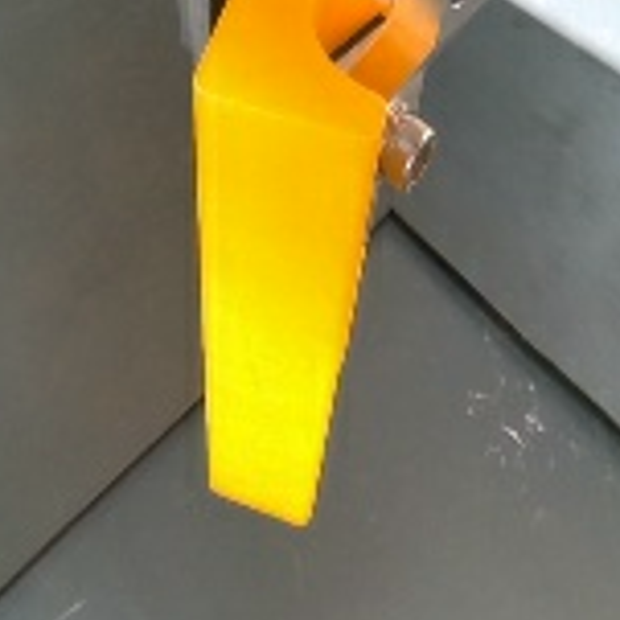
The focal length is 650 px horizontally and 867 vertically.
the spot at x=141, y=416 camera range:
34.5 centimeters
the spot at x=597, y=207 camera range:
39.0 centimeters
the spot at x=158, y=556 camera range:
33.0 centimeters
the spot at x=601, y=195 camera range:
39.0 centimeters
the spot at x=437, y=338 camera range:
41.1 centimeters
